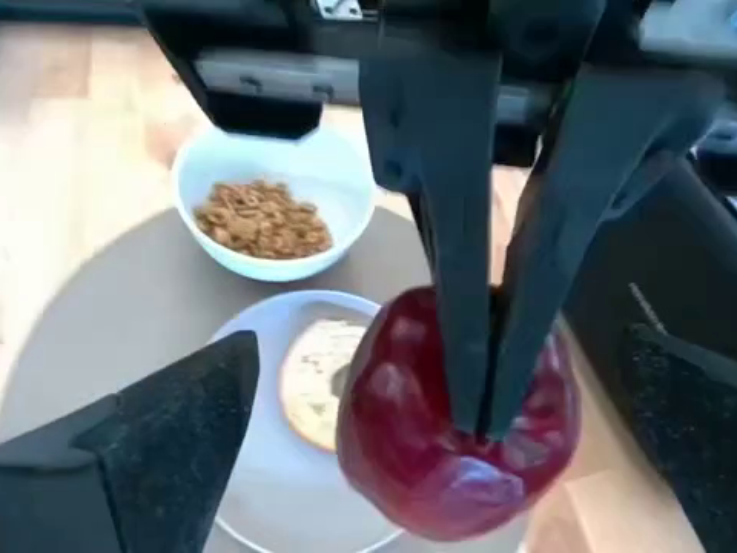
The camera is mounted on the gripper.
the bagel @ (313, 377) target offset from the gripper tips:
left: 6 centimetres / down: 14 centimetres / forward: 22 centimetres
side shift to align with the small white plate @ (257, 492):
left: 10 centimetres
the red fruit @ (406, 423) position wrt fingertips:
left: 1 centimetre / down: 2 centimetres / forward: 0 centimetres
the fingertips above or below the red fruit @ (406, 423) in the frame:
above
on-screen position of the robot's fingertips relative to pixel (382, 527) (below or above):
above
